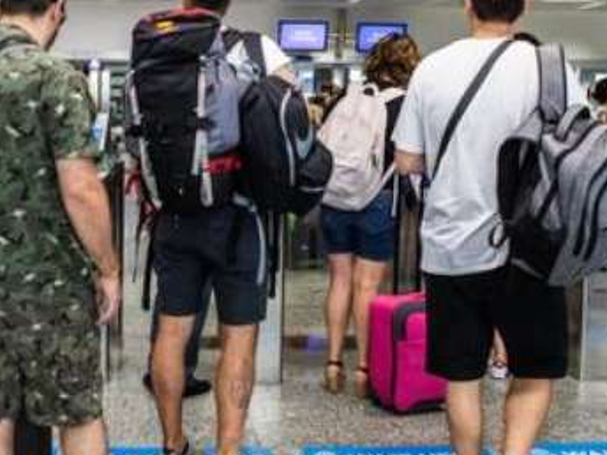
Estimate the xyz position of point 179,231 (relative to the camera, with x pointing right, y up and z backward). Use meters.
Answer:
(-0.38, -0.01, -2.63)

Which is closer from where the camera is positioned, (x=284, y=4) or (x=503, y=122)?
(x=503, y=122)

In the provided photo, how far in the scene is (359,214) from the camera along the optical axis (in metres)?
3.78

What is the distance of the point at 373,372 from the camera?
3.76 meters

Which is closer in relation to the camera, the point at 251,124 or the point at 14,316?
the point at 14,316

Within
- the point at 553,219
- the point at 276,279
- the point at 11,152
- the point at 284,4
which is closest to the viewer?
the point at 11,152

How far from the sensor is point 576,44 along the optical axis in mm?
16043

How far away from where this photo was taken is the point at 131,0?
561 inches

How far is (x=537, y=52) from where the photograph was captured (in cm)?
250

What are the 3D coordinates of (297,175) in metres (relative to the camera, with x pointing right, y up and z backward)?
(-0.02, 0.15, -2.60)

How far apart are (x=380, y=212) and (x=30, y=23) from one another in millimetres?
2034

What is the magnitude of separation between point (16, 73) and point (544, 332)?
1571 millimetres

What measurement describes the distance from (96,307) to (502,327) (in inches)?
44.5

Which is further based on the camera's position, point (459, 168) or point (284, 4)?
point (284, 4)

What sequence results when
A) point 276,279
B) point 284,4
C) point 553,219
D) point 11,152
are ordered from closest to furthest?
point 11,152 → point 553,219 → point 276,279 → point 284,4

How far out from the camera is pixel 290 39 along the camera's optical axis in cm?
1387

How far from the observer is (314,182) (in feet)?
8.65

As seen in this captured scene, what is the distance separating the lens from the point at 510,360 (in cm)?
261

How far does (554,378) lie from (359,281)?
1.41 m

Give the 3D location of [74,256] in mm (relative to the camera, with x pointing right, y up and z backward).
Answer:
(-543, -71, -2046)

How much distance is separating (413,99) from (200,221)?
0.71 meters

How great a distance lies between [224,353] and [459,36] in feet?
42.9

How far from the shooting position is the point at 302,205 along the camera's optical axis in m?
2.65
